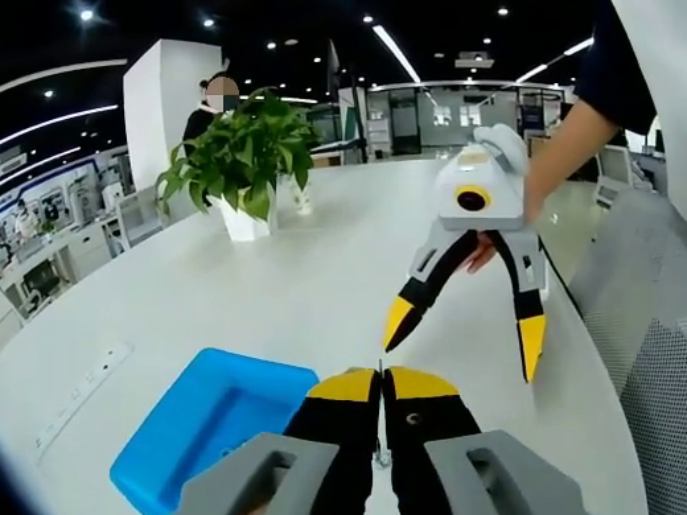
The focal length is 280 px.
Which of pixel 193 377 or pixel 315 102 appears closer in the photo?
pixel 193 377

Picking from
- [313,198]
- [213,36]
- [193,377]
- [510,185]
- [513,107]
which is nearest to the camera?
[510,185]

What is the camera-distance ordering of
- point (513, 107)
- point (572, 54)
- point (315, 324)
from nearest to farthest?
point (315, 324) < point (572, 54) < point (513, 107)

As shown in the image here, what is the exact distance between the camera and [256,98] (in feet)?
1.754

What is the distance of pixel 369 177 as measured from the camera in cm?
120.0

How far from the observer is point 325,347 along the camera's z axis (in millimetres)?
290

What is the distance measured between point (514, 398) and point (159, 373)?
37.8 cm

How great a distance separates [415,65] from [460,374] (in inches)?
236.10

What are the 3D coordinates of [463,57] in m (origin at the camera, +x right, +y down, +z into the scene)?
(2.239, -3.959, 4.081)

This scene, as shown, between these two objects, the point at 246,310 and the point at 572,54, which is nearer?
the point at 246,310

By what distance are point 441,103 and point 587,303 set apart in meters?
5.751

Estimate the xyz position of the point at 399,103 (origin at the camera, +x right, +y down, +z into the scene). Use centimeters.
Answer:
(106.6, -311.2, 494.7)

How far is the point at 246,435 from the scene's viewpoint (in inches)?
7.59

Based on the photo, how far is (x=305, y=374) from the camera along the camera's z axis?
7.55 inches

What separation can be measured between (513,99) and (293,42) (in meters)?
4.437

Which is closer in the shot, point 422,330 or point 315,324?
point 422,330

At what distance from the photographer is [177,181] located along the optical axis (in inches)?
19.66

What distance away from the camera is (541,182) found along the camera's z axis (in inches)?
8.96

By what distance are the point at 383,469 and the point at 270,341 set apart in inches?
7.76

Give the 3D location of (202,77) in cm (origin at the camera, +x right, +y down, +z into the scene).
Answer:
(-184.5, -217.1, 261.6)

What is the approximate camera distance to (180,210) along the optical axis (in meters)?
2.626

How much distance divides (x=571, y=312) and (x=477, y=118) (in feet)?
19.103

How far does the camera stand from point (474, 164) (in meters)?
0.183
